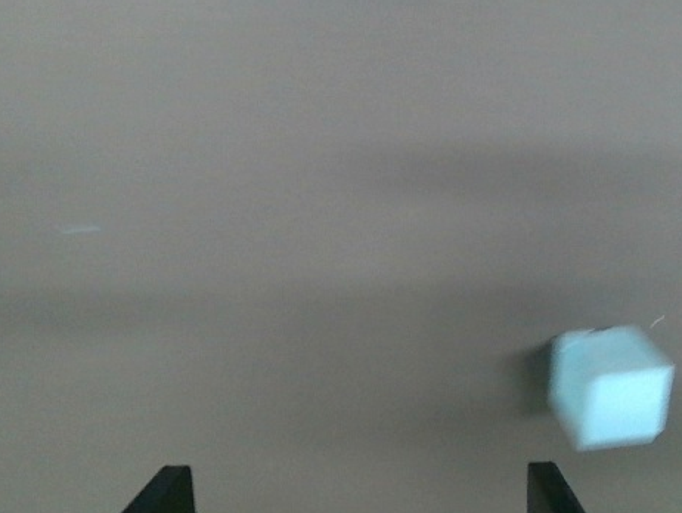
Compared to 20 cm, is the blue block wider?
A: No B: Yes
A
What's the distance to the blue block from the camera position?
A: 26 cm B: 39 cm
B
